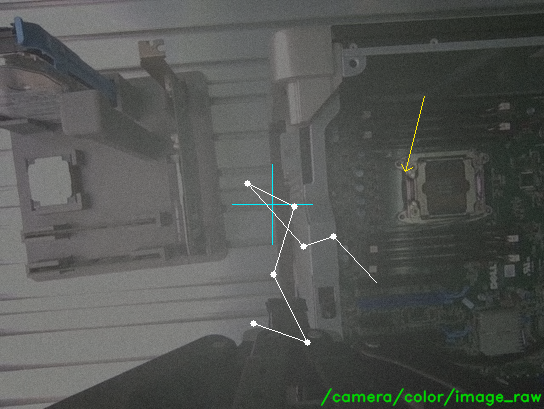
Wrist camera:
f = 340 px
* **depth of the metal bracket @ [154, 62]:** 253 mm
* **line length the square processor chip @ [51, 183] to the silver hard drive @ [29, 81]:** 132 mm
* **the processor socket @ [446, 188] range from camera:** 352 mm
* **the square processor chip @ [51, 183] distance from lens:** 347 mm
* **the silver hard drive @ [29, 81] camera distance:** 246 mm
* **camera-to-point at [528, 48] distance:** 236 mm
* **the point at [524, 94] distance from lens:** 350 mm
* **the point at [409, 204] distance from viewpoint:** 352 mm
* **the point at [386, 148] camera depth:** 353 mm
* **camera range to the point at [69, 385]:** 374 mm
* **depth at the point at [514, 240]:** 339 mm
